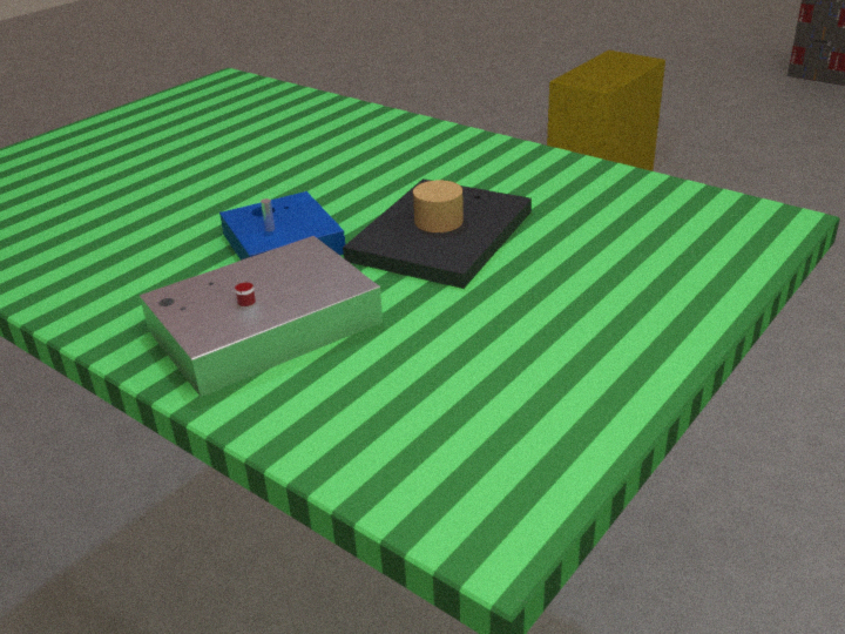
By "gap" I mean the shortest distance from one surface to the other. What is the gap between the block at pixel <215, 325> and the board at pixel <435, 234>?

about 1.0 inches

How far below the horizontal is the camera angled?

about 34°

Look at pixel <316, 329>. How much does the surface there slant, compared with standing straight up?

about 0°

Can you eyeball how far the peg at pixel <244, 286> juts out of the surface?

about 0.5 inches

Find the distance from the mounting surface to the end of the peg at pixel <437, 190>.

about 1.2 inches

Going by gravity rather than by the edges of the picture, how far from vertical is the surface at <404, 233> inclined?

about 90°

